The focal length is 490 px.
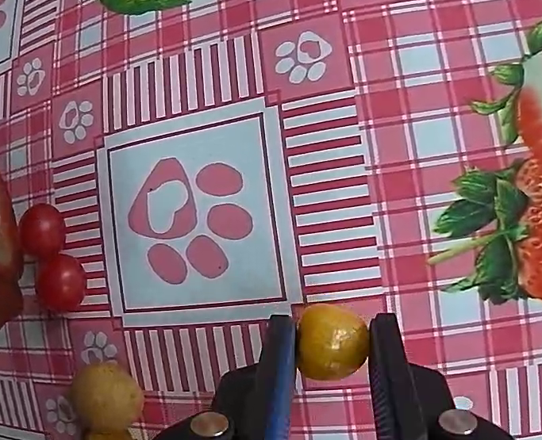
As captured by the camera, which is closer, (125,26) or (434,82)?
(434,82)

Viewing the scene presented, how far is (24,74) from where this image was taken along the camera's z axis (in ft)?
0.663

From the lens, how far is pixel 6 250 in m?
0.201

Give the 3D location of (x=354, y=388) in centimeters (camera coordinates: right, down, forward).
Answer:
(2.6, 5.4, 14.8)

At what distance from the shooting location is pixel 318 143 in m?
0.154

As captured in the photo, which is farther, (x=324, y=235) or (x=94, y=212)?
(x=94, y=212)

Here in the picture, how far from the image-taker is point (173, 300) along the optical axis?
17.0 centimetres

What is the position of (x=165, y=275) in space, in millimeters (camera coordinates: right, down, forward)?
(-38, 20, 171)

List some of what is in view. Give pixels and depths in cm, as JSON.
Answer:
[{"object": "yellow cherry tomato", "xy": [332, 343], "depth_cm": 11.3}, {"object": "pale fruit", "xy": [105, 393], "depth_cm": 15.5}]

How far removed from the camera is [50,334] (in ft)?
0.625

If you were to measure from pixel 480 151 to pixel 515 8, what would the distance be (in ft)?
0.167

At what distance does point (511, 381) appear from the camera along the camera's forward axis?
0.131 meters

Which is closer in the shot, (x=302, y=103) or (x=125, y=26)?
(x=302, y=103)

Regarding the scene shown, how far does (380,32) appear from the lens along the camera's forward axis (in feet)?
0.486

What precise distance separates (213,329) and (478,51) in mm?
127

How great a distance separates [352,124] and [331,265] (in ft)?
0.147

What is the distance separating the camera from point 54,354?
190 millimetres

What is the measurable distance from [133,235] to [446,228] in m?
0.109
